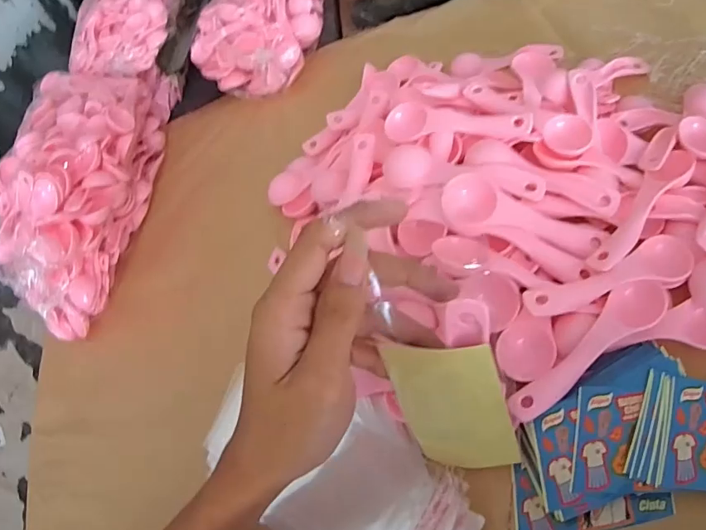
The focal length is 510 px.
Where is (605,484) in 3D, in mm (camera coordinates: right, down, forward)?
(133, 118, 228)

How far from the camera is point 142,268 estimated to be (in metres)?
0.536

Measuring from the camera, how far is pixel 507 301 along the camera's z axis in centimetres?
29.9

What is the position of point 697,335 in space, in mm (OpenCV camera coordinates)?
(200, 45, 246)

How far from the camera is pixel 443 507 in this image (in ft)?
0.821

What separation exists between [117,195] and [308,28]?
29.3cm

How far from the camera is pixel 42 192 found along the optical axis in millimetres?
412

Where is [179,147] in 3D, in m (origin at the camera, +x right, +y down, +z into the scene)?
(-0.220, -0.146, 0.606)

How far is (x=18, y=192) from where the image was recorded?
0.413 m

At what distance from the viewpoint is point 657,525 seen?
0.708 feet

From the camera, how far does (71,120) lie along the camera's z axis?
18.88 inches

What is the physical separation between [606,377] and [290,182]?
312 mm

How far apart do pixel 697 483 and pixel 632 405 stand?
2.39 inches

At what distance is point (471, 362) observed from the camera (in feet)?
0.736

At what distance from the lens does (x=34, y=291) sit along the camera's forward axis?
1.525ft

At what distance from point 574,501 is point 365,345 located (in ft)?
0.470
